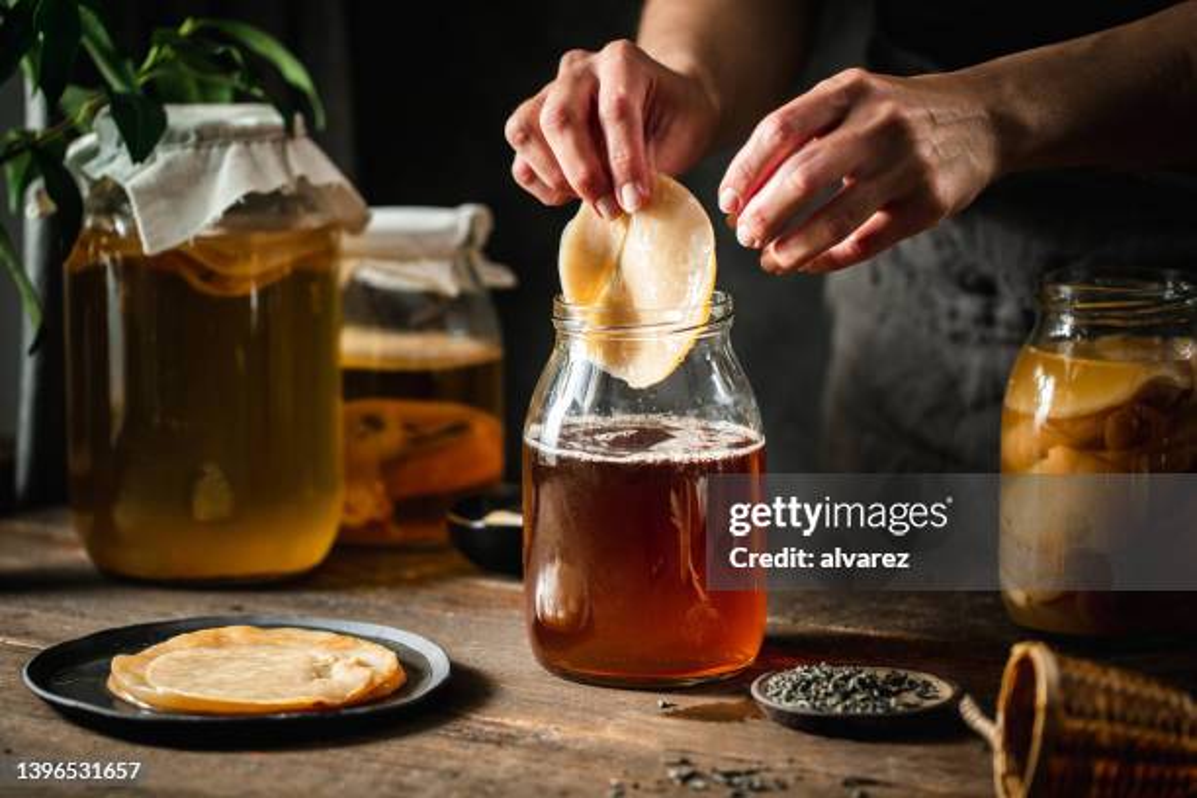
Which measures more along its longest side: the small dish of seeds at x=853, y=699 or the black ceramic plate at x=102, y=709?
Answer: the black ceramic plate
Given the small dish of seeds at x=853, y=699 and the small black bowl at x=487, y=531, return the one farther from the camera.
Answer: the small black bowl
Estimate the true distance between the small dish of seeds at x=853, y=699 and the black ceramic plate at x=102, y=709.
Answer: roughly 31.5 centimetres
